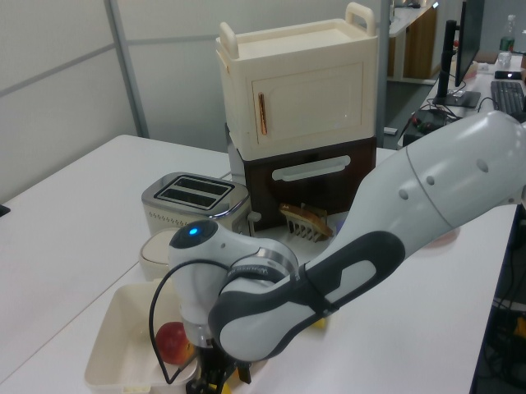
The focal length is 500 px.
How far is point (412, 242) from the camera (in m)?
0.551
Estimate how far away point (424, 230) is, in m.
0.549
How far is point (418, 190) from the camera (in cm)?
53.6
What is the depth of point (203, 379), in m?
0.768
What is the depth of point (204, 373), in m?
0.779
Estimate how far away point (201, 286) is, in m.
0.670
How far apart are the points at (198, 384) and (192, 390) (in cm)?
1.2
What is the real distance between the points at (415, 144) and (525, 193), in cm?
13.0
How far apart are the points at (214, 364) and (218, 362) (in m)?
0.007
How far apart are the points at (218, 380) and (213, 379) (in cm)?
1.2
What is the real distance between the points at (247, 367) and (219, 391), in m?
0.080
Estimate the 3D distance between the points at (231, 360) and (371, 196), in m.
0.361
